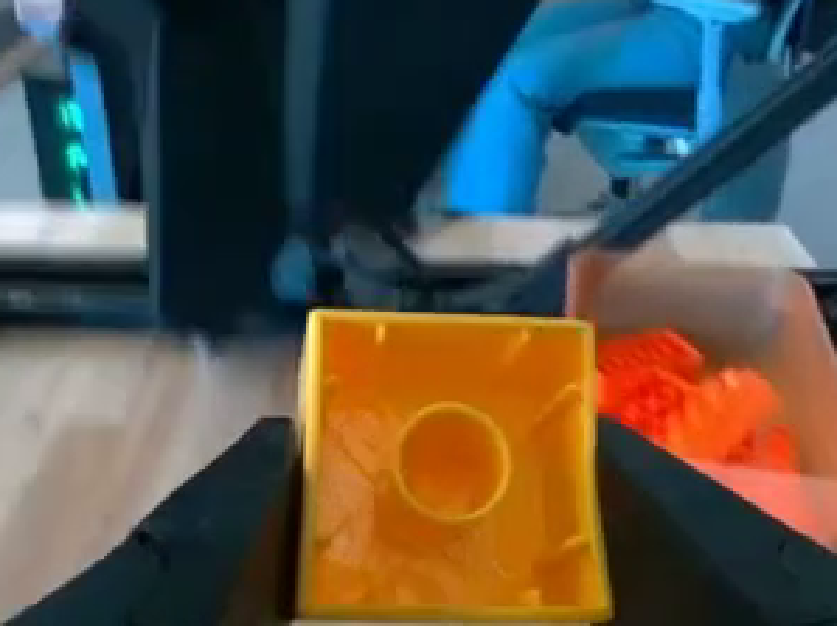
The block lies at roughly 0.10 meters from the camera.
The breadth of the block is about 0.03 meters.
